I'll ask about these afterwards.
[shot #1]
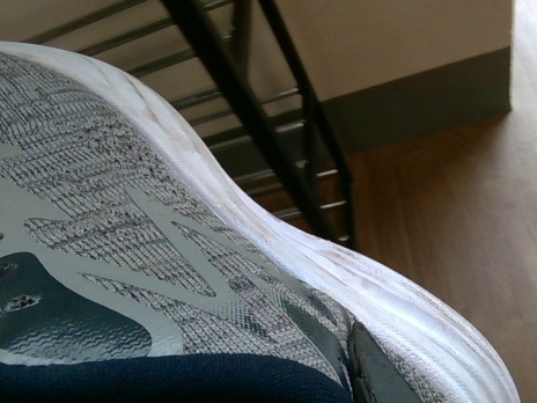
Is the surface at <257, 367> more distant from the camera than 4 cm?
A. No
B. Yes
B
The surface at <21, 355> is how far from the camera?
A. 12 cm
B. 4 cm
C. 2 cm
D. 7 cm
D
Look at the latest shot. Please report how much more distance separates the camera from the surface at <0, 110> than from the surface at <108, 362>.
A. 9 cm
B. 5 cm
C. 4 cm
A
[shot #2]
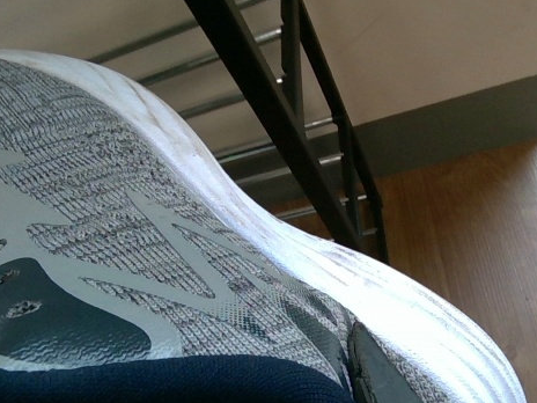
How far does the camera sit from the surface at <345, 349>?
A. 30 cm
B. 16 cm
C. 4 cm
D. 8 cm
D
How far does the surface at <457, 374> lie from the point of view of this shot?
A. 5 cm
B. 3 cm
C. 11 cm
C
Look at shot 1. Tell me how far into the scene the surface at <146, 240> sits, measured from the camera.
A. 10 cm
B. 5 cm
A
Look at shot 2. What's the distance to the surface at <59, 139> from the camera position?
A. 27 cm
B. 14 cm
B
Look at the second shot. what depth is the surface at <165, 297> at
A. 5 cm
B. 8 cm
B
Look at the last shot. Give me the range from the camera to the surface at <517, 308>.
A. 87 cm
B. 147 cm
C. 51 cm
C
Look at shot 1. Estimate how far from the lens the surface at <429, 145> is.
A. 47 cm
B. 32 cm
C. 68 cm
C
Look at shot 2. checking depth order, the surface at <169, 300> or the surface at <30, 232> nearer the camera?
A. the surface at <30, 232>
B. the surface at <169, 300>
B
